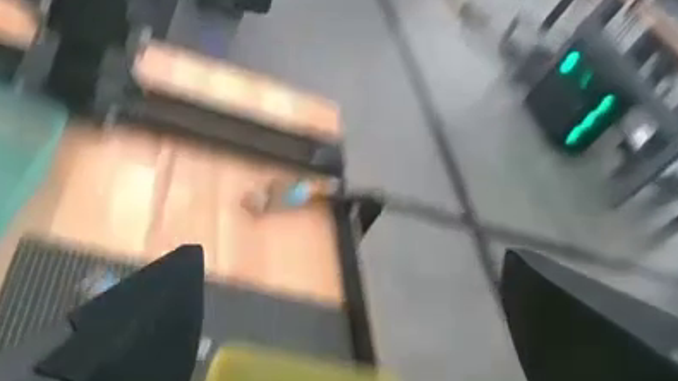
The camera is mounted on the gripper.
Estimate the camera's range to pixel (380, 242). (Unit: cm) 211.5 cm
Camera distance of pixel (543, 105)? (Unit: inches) 145.7 in
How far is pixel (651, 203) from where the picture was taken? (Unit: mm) 3575 mm
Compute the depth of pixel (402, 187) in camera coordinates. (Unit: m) 2.442 m
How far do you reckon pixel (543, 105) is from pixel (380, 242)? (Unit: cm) 211.0 cm
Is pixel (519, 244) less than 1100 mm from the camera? nope
